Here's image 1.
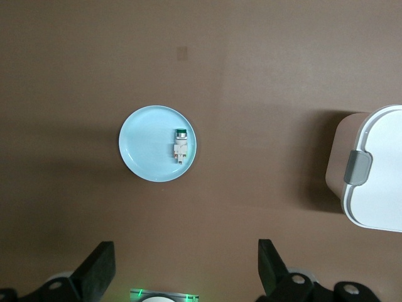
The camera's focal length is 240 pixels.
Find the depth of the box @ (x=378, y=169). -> 443 mm
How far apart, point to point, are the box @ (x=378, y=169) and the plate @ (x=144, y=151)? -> 490 mm
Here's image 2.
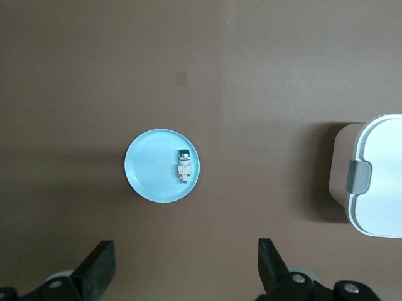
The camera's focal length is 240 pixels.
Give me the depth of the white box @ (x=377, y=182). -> 453 mm
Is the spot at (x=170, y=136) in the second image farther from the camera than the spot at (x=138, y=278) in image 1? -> no
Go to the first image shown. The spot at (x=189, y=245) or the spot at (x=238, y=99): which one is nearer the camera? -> the spot at (x=238, y=99)
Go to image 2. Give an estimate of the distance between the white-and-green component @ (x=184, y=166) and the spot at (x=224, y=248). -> 256 mm
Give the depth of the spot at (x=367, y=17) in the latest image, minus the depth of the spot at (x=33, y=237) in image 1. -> -109 mm
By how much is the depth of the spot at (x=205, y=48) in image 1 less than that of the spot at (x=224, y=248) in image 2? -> 101 mm
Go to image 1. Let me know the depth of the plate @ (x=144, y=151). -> 596 mm
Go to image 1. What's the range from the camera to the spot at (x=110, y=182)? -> 621 mm
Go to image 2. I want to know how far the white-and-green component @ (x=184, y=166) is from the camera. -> 580 mm
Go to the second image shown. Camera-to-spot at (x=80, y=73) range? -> 583 mm
